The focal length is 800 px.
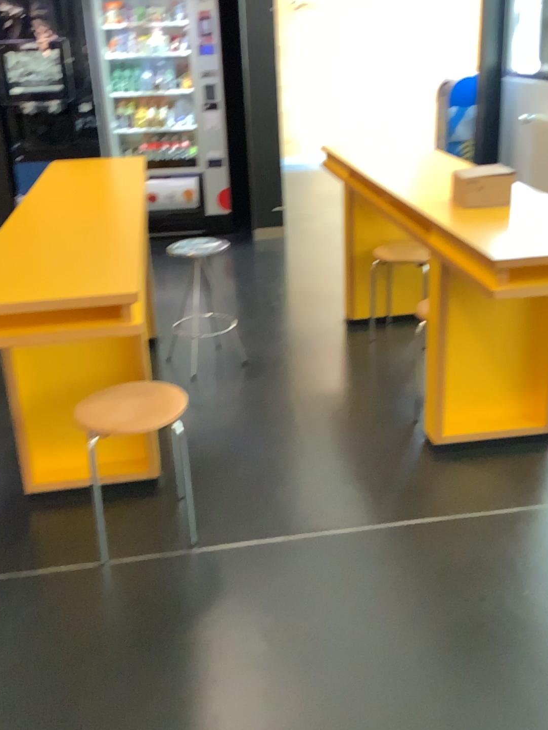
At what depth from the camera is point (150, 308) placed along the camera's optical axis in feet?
14.9

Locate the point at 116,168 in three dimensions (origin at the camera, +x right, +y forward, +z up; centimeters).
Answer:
(-76, 380, 94)

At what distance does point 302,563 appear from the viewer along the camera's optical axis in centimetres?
248

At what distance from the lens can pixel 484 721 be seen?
192cm

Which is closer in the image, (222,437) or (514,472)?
(514,472)

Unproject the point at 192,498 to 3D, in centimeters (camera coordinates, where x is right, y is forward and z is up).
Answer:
(-29, 283, -47)

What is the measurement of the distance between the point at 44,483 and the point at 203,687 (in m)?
1.11

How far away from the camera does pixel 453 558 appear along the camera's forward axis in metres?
2.46

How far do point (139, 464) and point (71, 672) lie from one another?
892mm

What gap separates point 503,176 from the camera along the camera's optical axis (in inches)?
111

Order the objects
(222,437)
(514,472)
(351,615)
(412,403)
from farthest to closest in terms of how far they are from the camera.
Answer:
(412,403) > (222,437) > (514,472) > (351,615)

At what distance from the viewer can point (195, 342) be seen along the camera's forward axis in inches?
163

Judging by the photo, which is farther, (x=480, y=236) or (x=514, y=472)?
(x=514, y=472)

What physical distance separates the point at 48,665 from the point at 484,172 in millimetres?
2149

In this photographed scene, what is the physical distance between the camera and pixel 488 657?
6.88ft

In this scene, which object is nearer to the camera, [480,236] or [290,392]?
[480,236]

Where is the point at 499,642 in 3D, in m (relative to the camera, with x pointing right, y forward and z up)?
(0.59, 2.14, -0.73)

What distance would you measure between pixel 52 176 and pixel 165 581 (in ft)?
7.30

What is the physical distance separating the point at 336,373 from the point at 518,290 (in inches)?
60.0

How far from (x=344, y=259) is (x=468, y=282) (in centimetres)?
130

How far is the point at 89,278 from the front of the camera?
229 cm

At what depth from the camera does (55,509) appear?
281 cm

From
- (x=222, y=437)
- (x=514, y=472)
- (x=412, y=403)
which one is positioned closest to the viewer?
(x=514, y=472)
